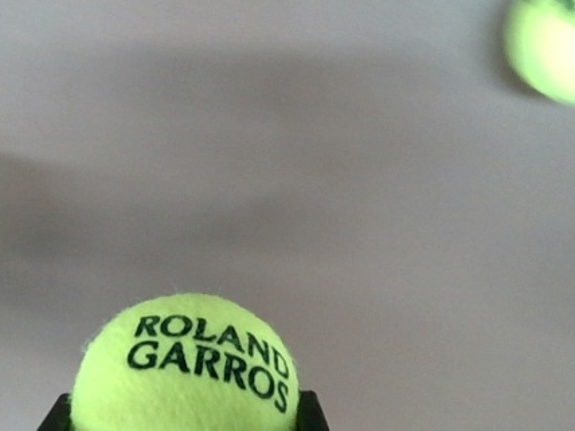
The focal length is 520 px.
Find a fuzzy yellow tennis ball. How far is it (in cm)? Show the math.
Position in the image: (184, 396)
Edge pixels: (71, 418), (294, 418)
Size in the image = 294 - 71 = 223 px
Real size ≈ 5.5 cm
Distance from the camera = focal length * real size / size in the image = 520 * 5.5 / 223 = 12.8 cm
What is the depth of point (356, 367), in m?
0.367
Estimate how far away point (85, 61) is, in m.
0.359
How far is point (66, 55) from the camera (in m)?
0.362
